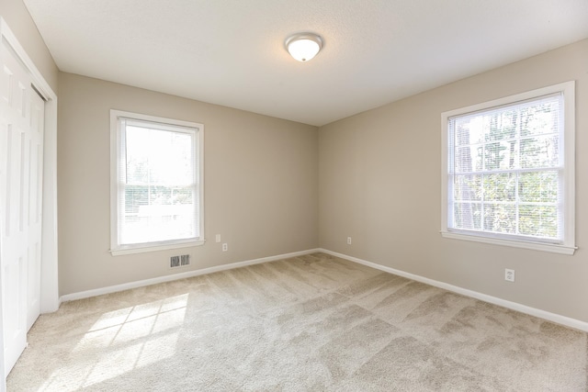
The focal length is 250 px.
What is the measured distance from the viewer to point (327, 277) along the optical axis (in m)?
3.52

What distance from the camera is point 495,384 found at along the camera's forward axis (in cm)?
158

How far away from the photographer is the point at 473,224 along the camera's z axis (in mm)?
2914

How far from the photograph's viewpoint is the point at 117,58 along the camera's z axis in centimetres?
248

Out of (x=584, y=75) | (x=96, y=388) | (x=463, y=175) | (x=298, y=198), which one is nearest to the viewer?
(x=96, y=388)

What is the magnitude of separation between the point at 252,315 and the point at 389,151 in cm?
292

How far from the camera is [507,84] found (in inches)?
102

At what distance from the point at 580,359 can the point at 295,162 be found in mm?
3994

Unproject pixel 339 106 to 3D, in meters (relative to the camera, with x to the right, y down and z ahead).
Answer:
(0.72, -1.41, 3.88)

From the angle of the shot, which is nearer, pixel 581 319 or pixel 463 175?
pixel 581 319

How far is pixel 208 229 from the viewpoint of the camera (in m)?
3.70

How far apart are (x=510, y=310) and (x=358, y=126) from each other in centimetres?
310

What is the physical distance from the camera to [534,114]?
2.47 metres

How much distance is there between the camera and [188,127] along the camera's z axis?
11.6 feet

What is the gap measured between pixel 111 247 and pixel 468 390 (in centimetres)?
365

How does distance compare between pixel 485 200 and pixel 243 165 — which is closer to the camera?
pixel 485 200

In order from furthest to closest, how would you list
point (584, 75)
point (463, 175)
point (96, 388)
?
point (463, 175) → point (584, 75) → point (96, 388)

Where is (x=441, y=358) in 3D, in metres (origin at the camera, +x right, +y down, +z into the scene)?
(1.09, 1.20, 1.82)

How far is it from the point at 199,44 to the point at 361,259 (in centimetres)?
373

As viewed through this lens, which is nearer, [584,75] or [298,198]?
[584,75]

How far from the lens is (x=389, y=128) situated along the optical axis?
12.2 ft

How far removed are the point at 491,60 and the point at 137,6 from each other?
3244mm

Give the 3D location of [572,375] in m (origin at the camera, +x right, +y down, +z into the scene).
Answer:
(1.87, 1.21, 1.65)
